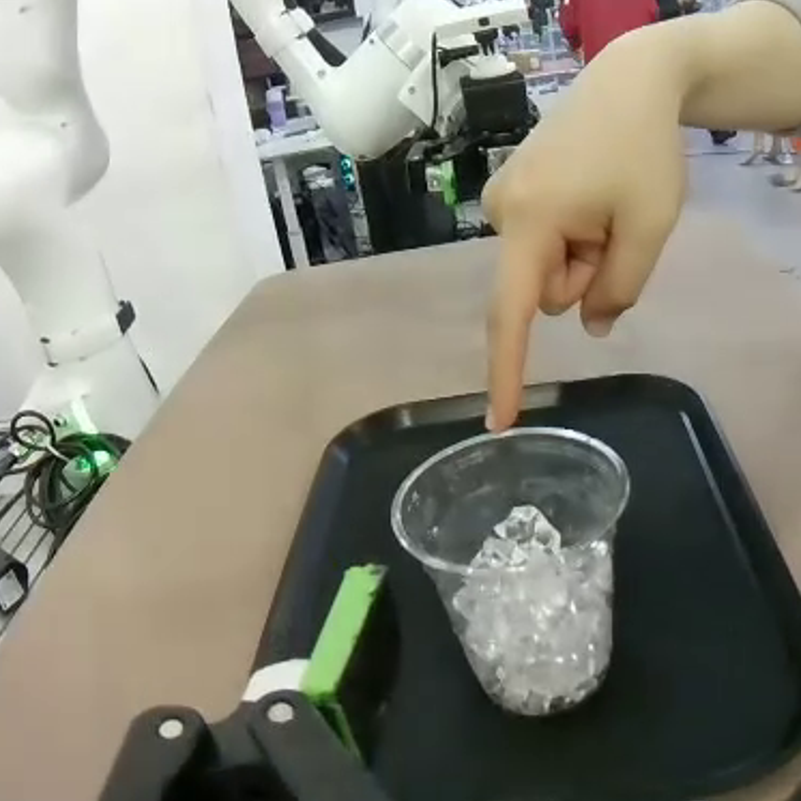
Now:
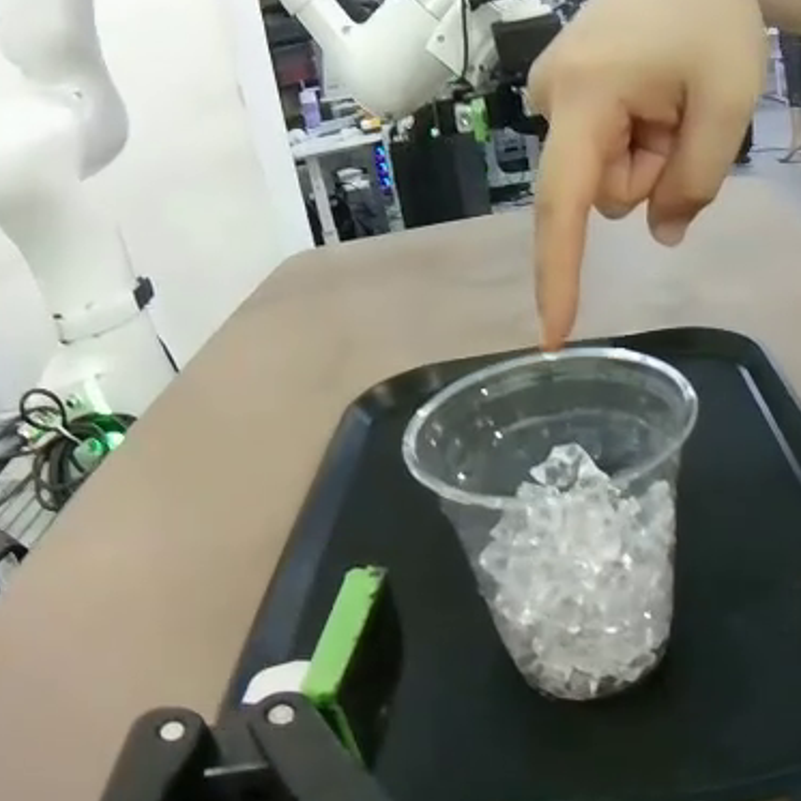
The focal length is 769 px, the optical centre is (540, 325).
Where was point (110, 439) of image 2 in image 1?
[97, 457]
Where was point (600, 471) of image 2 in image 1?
[552, 527]
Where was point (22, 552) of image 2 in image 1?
[21, 570]
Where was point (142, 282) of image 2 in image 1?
[124, 306]
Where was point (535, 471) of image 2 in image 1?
[498, 528]
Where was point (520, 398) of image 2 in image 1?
[484, 468]
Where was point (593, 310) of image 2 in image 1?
[551, 348]
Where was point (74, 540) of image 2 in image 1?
[80, 566]
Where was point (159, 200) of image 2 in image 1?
[131, 206]
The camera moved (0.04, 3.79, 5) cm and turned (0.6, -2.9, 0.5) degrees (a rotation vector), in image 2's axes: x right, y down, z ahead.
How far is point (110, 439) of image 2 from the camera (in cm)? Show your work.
In image 1: (97, 457)
Lens distortion: too large to triangulate
Depth ≈ 69.8 cm
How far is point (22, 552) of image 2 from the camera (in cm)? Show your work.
In image 1: (21, 570)
Lens distortion: too large to triangulate
Depth ≈ 54.9 cm
